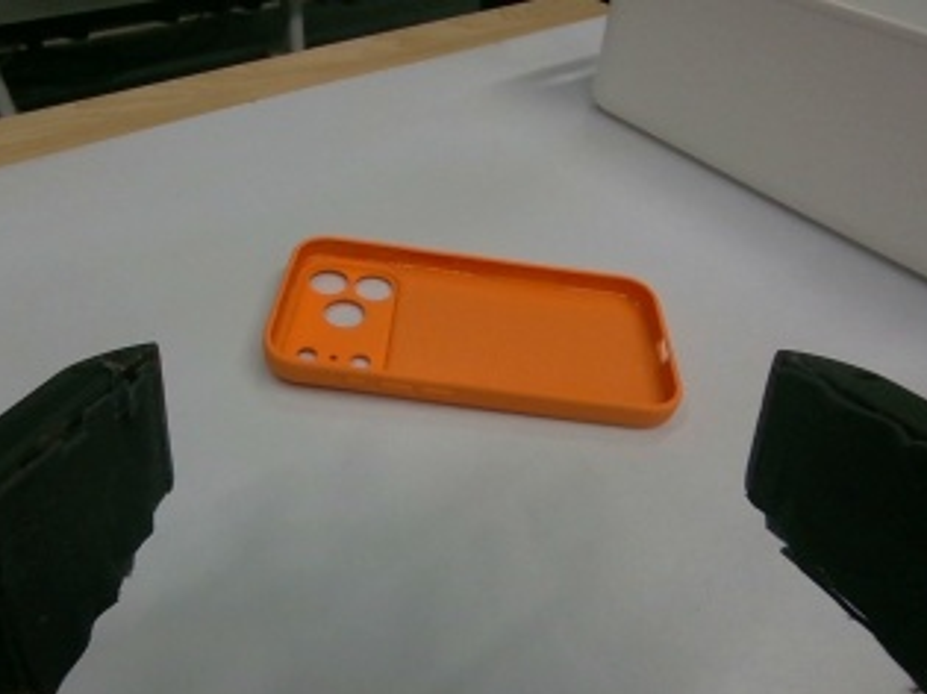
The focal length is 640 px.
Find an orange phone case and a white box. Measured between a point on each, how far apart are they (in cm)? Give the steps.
Orange phone case: at (401, 322), depth ≈ 25.7 cm
White box: at (843, 101), depth ≈ 28.8 cm
Difference in the image plane ≈ 22.5 cm
Depth difference = 28.8 - 25.7 = 3.1 cm
Straight-line distance = √(difference in the image plane² + depth difference²) = √(22.5² + 3.1²) = 22.7 cm
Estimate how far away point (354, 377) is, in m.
0.229
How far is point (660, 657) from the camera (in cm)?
17.5
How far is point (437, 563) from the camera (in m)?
0.190
